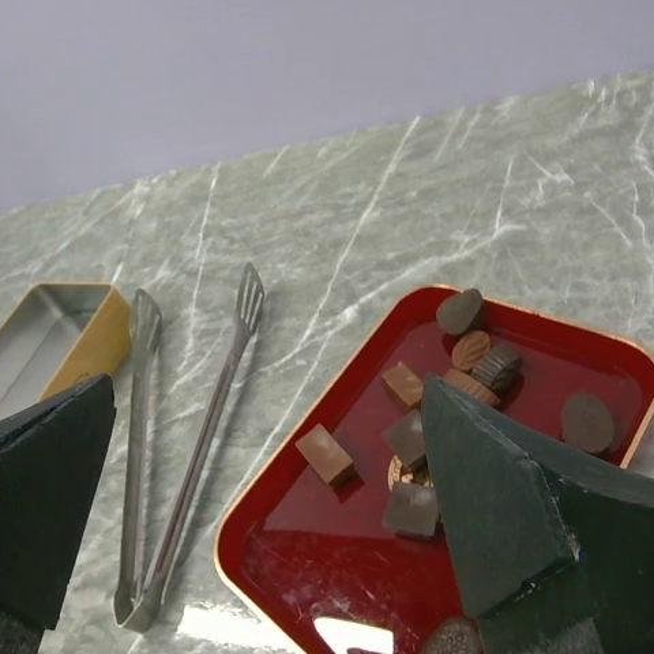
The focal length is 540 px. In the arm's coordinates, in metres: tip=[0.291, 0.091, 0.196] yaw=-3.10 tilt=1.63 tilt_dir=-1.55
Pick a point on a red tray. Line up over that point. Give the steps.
Red tray: pixel (307, 552)
Spot straight below the gripper: (409, 592)
Gap right in the picture ≈ -0.055 m
Gap up in the picture ≈ 0.027 m
Picture right, in the arm's axes = (cos(yaw), sin(yaw)) = (cos(-3.10), sin(-3.10)) = (-0.999, -0.042)
Picture up, in the arm's axes = (-sin(yaw), cos(yaw)) = (0.042, -0.999)
Move = gap right × picture right + gap up × picture up = -0.055 × (-0.999, -0.042) + 0.027 × (0.042, -0.999) = (0.056, -0.025) m
Goal = tip + move = (0.291, 0.091) + (0.056, -0.025) = (0.347, 0.066) m
Distance to move = √(0.056² + (-0.025)²) = 0.061 m
Lined up before moving (within 0.02 m)? 0.061 ≥ 0.02, so no
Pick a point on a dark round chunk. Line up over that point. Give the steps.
Dark round chunk: pixel (458, 314)
Spot straight below the gripper: (409, 592)
Gap right in the picture ≈ 0.061 m
Gap up in the picture ≈ 0.155 m
Picture right, in the arm's axes = (cos(yaw), sin(yaw)) = (cos(-3.10), sin(-3.10)) = (-0.999, -0.042)
Picture up, in the arm's axes = (-sin(yaw), cos(yaw)) = (0.042, -0.999)
Move = gap right × picture right + gap up × picture up = 0.061 × (-0.999, -0.042) + 0.155 × (0.042, -0.999) = (-0.054, -0.157) m
Goal = tip + move = (0.291, 0.091) + (-0.054, -0.157) = (0.237, -0.066) m
Distance to move = √((-0.054)² + (-0.157)²) = 0.166 m
Lined up before moving (within 0.02 m)? 0.166 ≥ 0.02, so no
